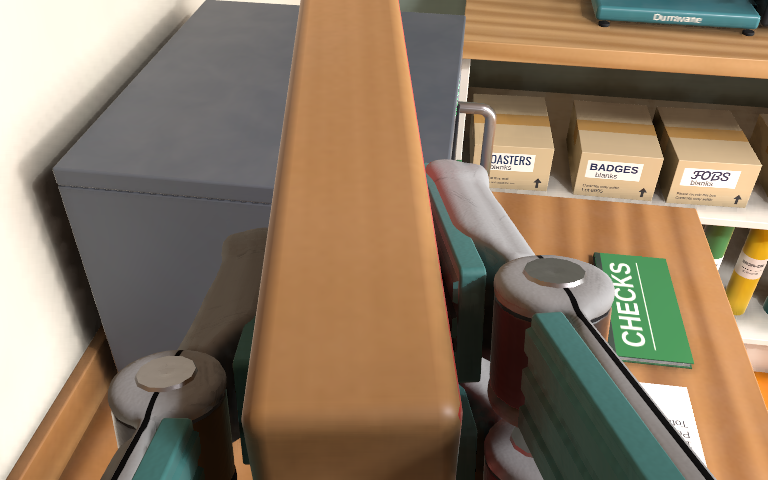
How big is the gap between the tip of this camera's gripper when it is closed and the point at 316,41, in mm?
58

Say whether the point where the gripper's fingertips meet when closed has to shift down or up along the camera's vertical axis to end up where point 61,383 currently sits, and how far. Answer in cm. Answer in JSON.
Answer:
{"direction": "down", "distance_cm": 10.9}

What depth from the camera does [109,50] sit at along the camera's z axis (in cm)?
64.1

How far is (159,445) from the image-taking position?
82 mm

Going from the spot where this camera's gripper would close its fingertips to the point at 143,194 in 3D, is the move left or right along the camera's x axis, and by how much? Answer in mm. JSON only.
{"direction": "left", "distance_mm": 167}

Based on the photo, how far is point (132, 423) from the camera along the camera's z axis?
88mm

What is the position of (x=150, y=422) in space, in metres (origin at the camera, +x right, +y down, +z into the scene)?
(-0.028, 0.022, 0.087)

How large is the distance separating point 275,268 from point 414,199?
2.4cm

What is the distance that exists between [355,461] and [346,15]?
11.1cm

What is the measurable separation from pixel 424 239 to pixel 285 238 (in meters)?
0.019

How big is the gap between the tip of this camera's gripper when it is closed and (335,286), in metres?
0.040

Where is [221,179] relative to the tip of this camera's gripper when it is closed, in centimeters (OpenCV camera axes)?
(-10.9, -5.5, 37.4)

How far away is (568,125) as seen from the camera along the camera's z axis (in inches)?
72.79

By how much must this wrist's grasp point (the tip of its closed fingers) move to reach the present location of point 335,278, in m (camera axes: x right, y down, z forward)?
(-0.001, -0.008, -0.038)

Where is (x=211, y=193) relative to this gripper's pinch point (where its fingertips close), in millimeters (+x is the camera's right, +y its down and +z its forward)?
(-116, -45, 378)

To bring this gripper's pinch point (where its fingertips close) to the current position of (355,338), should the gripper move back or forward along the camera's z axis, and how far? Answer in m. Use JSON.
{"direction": "back", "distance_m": 0.046}

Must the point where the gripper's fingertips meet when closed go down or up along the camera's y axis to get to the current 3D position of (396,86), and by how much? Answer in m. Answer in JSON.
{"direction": "up", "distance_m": 0.041}

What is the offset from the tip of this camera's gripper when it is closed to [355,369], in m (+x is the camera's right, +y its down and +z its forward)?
(0.002, 0.002, -0.050)

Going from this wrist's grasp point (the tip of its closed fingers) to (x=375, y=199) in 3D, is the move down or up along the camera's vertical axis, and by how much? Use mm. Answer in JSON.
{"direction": "up", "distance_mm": 19}

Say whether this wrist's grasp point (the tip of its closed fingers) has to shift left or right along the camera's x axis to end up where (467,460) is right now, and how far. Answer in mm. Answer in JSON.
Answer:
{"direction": "right", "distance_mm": 17}
